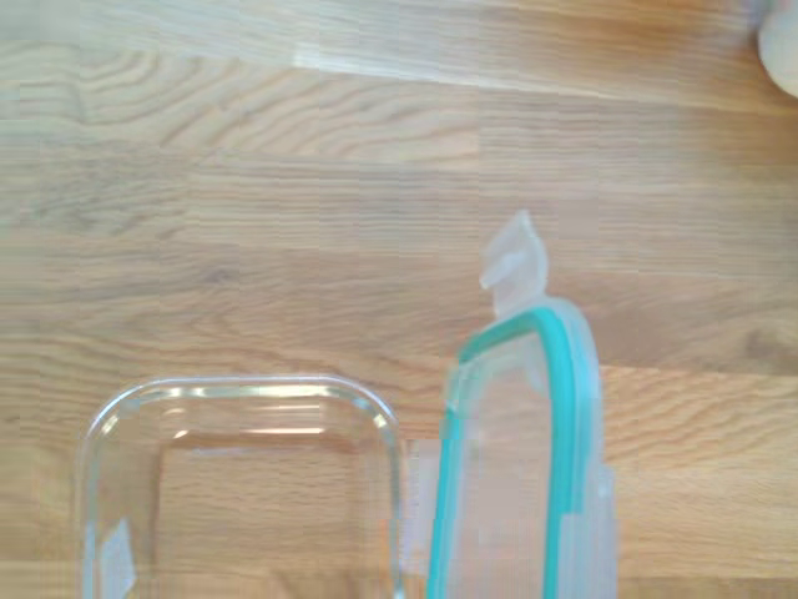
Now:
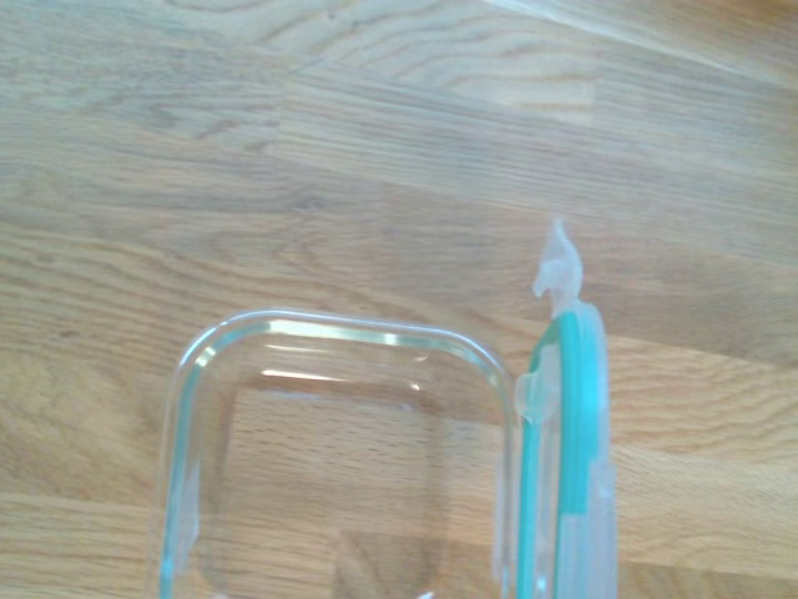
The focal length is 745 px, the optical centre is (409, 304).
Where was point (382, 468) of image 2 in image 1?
[303, 508]
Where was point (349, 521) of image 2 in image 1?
[276, 560]
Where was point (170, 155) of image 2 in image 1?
[90, 253]
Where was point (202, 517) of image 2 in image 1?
[138, 568]
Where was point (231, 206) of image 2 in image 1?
[147, 290]
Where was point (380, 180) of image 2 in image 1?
[282, 248]
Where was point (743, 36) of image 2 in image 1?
[623, 65]
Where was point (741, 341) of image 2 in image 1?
[647, 350]
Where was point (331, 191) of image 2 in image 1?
[237, 264]
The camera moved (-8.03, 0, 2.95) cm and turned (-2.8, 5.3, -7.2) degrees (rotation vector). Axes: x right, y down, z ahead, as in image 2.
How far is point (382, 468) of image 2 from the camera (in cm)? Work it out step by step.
Match in image 1: (303, 508)
Lens distortion: small
Without the rotation = (303, 508) rotated by (2.8, -5.3, 7.2) degrees = (211, 454)
Parallax in x = 211 - 382 = -171 px
Pixels from centre = 211 - 409 = -198 px
Depth = (focal length * move right - pixels from centre * move ahead) / parallax = (745 * (-8.03) - (-198) * 2.95) / (-171) = (-5982.35 - (-584.1)) / (-171) = -5398.25 / (-171) = 31.6 cm
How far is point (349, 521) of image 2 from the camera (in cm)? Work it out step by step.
Match in image 1: (276, 560)
Lens distortion: small
Without the rotation = (276, 560) rotated by (2.8, -5.3, 7.2) degrees = (177, 502)
Parallax in x = 177 - 349 = -172 px
Pixels from centre = 177 - 409 = -232 px
Depth = (focal length * move right - pixels from centre * move ahead) / parallax = (745 * (-8.03) - (-232) * 2.95) / (-172) = (-5982.35 - (-684.4)) / (-172) = -5297.95 / (-172) = 30.8 cm
